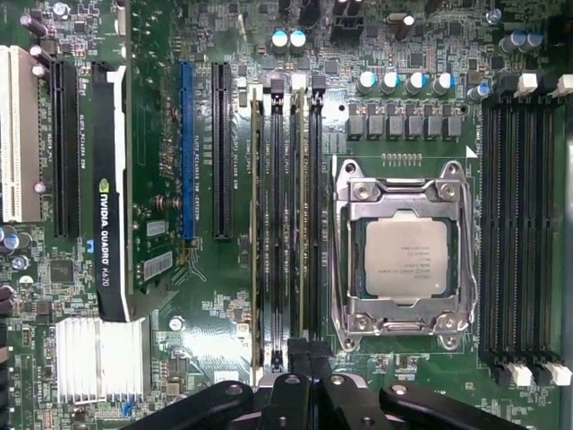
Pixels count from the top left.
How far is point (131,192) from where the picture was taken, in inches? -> The camera is 4.7 inches from point (131,192).
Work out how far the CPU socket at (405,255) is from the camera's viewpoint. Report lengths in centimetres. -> Around 18.5 centimetres.
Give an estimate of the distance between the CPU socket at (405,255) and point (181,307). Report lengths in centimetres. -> ~12.1 centimetres
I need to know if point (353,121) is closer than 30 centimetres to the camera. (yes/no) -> yes
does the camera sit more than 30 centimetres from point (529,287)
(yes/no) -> no
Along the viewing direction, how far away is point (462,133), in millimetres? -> 191 millimetres, roughly.
